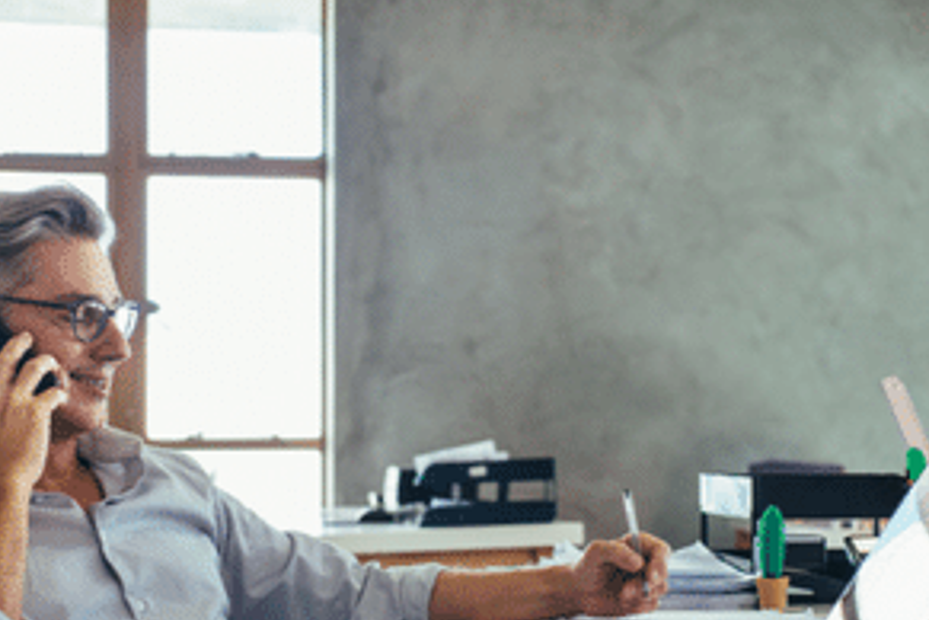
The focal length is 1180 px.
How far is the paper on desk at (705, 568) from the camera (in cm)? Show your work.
Opposite edges: (668, 576), (755, 576)
Real size ~ 11.0 cm
Size in pixels = 755 - 668 = 87 px
Depth = focal length * real size / size in pixels = 1180 * 11.0 / 87 = 149.2 cm
